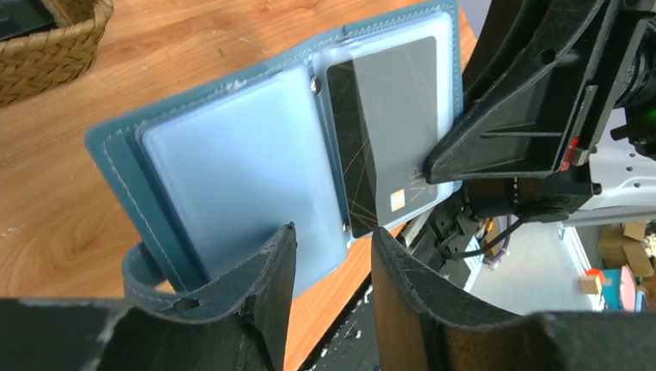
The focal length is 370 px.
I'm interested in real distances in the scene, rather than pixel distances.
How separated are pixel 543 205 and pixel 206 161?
15.78 inches

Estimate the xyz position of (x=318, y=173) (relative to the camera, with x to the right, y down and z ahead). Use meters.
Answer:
(-0.004, -0.005, 0.151)

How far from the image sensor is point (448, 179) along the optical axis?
18.8 cm

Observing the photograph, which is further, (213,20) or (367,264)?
(367,264)

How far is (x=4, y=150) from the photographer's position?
0.671ft

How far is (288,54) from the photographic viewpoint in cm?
13.4

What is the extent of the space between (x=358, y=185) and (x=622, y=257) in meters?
4.37

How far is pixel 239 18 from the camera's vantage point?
0.32 m

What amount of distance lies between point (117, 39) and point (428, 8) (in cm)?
21.0

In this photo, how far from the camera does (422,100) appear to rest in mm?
166

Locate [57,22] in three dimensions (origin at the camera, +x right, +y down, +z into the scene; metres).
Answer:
(-0.164, -0.099, 0.228)

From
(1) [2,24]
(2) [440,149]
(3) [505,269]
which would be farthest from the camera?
(3) [505,269]

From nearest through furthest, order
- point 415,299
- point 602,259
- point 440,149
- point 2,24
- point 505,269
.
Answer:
point 415,299 → point 440,149 → point 2,24 → point 505,269 → point 602,259

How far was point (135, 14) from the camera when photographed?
0.26 meters

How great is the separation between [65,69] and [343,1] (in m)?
0.30

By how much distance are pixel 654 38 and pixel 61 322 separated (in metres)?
0.30

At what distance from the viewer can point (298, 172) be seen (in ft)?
0.47

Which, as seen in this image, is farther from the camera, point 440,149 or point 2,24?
point 2,24

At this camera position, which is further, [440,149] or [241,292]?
[440,149]

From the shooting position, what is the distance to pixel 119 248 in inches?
9.11

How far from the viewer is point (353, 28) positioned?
147mm

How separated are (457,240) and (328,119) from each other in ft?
1.19

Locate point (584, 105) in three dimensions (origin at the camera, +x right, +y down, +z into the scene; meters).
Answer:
(0.134, -0.042, 0.190)
